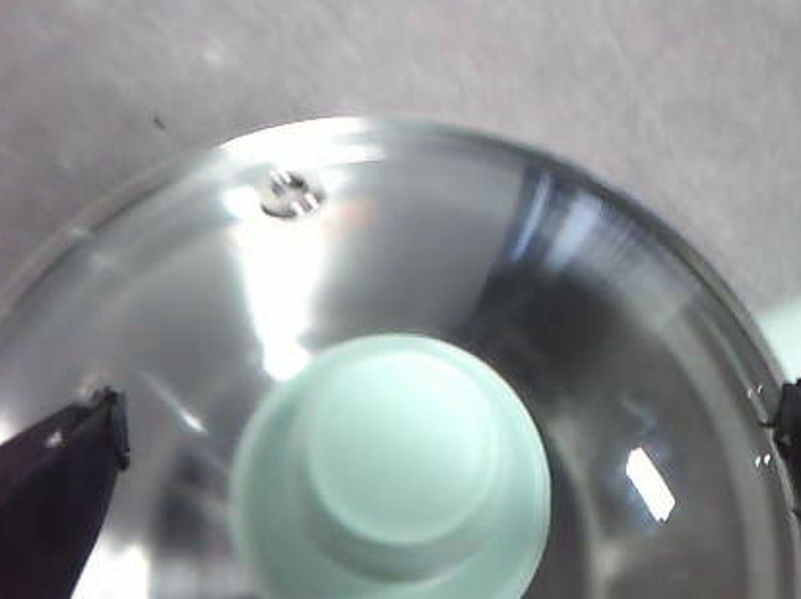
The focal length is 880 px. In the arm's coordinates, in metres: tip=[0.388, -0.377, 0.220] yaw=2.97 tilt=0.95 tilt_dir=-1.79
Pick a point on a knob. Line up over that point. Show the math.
Knob: at (392, 491)
Spot straight below the gripper: (462, 412)
Error right in the picture ~ -0.009 m
Error up in the picture ~ -0.011 m
Picture right, in the arm's axes = (cos(yaw), sin(yaw)) = (cos(2.97), sin(2.97)) = (-0.985, 0.171)
Picture up, in the arm's axes = (-sin(yaw), cos(yaw)) = (-0.171, -0.985)
Move = error right * picture right + error up * picture up = -0.009 * (-0.985, 0.171) + (-0.011) * (-0.171, -0.985) = (0.011, 0.009) m
Goal = tip + move = (0.388, -0.377) + (0.011, 0.009) = (0.399, -0.368) m
Length of the move = sqrt(0.011**2 + 0.009**2) = 0.014 m
Lined up before the move (within 0.02 m)? 0.014 < 0.02, so yes
